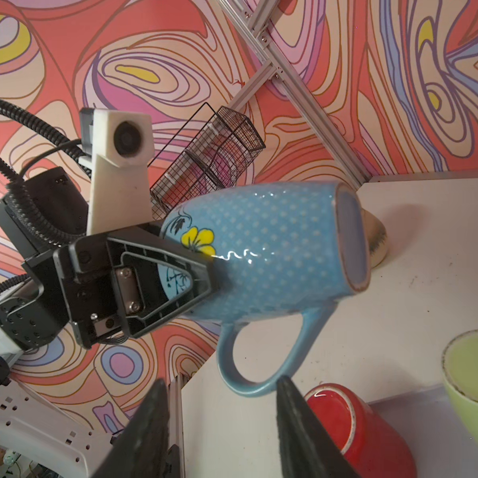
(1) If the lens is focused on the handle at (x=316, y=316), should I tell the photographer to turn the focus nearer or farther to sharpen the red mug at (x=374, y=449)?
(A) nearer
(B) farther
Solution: (B)
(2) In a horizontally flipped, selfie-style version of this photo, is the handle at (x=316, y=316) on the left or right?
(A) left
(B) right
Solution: (A)
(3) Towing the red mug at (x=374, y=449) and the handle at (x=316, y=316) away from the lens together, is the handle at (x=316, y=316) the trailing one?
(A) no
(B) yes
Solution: (B)
